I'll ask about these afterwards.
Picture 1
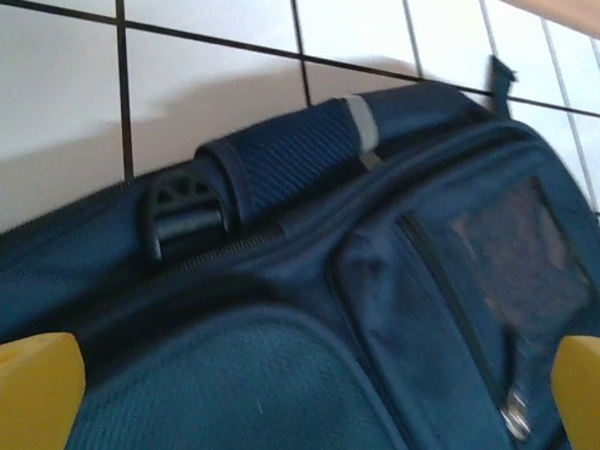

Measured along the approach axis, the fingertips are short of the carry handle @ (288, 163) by 4.7 in.
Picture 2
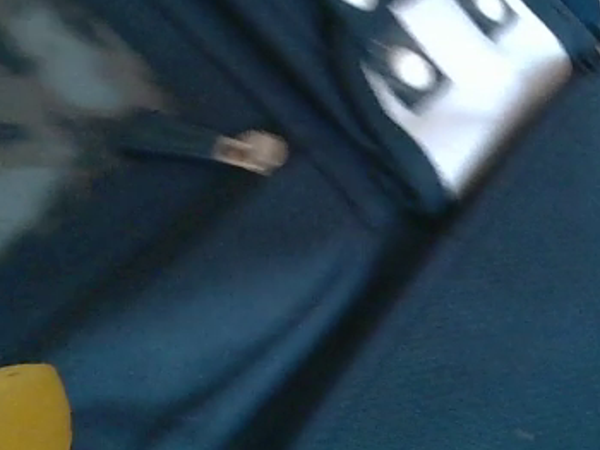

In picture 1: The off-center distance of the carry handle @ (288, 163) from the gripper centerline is 0.4 in to the left.
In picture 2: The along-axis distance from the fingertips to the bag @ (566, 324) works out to 4.3 in.
